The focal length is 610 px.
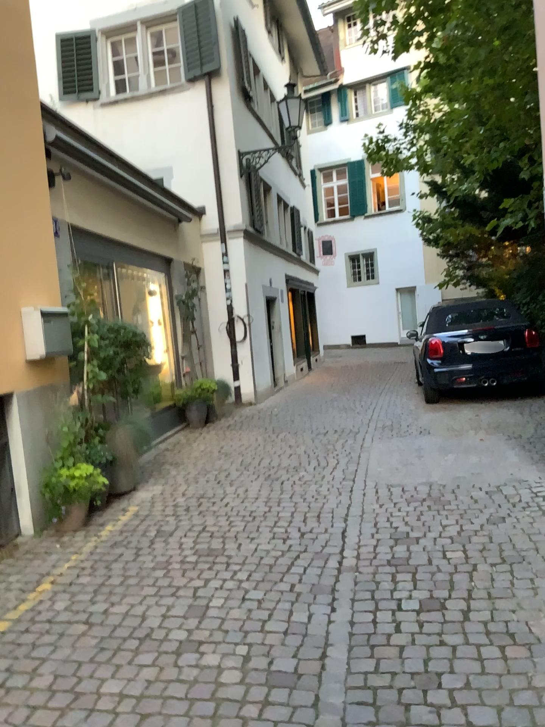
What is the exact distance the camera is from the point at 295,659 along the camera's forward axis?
7.96ft

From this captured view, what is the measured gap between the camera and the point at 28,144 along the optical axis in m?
4.36

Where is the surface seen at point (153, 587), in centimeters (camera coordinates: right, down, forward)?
(-62, 122, 319)

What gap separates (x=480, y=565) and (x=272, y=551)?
1168mm

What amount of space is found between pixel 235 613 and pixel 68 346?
2.56 meters

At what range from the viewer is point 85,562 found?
3625 mm

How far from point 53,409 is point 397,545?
8.42 feet

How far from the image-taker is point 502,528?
3588 mm

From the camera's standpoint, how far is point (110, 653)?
8.46ft

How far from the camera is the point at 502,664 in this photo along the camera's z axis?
227 cm

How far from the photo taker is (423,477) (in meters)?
4.87

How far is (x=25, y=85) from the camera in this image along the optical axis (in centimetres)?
439

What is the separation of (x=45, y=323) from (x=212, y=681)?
9.47 feet

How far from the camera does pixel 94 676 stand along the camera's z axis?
242 centimetres

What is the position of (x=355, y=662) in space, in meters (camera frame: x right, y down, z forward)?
(0.33, 1.20, 2.38)

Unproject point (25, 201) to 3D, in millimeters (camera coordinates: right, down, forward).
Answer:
(-1752, -1097, 4328)

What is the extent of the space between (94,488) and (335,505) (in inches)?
68.2
